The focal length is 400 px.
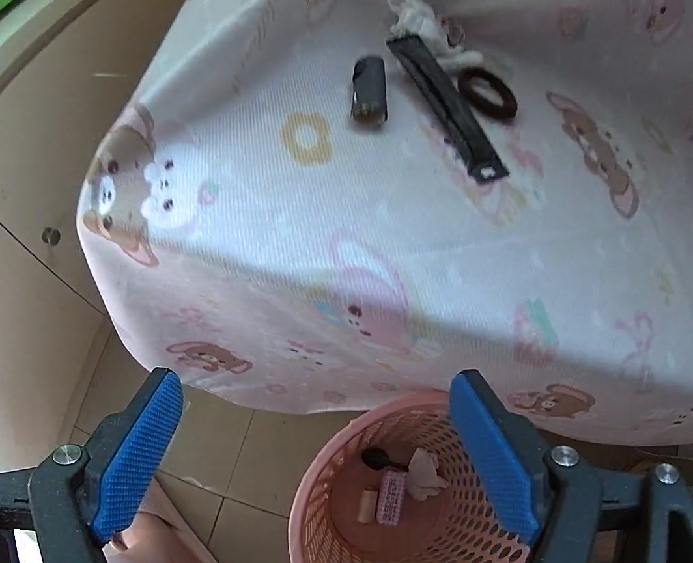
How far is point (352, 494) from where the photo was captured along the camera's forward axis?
0.482 meters

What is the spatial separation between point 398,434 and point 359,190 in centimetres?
37.4

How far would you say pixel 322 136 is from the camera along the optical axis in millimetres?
182

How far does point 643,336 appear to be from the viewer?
0.152 m

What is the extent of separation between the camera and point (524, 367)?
15.7cm

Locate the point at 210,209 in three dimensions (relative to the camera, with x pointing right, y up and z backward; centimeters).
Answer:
(-5.7, 3.0, -15.9)

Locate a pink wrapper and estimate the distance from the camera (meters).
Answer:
(392,502), 0.444 meters

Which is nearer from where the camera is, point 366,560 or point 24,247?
point 24,247

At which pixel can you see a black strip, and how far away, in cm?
[447,111], 18.6 cm

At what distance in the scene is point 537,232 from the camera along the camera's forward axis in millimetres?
171

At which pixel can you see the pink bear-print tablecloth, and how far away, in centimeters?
(382, 235), 16.2 centimeters

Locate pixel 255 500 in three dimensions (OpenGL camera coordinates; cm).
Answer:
(-11.7, -29.8, -47.3)

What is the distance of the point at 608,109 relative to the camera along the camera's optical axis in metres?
0.225

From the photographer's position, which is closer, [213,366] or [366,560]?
[213,366]

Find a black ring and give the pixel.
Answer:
[488,93]

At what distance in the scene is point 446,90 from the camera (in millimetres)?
189

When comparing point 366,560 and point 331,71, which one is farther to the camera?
point 366,560

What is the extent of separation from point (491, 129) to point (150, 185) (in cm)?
17.6

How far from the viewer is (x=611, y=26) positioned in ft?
0.620

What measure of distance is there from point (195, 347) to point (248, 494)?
0.300 meters

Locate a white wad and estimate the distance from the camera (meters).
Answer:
[415,13], 0.197 meters

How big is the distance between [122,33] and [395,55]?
0.355 meters

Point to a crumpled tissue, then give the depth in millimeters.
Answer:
(424,479), 488 millimeters
